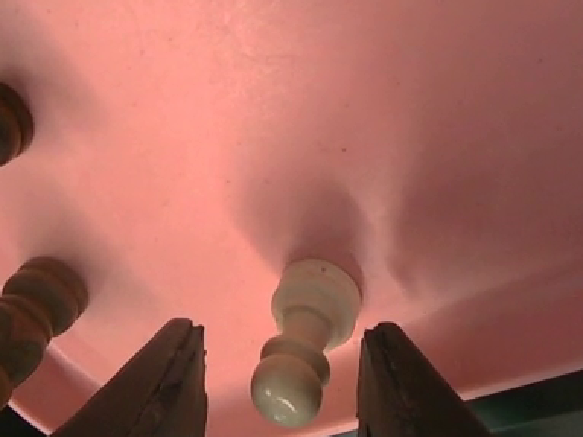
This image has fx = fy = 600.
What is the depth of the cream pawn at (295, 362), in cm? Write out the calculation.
True span ≈ 2.9 cm
Opposite edges: (274, 423), (331, 262)
Apparent span = √((331 − 274)² + (423 − 262)²) = 171 px
Depth = focal length × true span / apparent span = 600 × 2.9 / 171 = 10.2 cm
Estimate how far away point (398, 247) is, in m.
0.102
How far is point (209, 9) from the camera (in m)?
0.093
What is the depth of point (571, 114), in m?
0.085
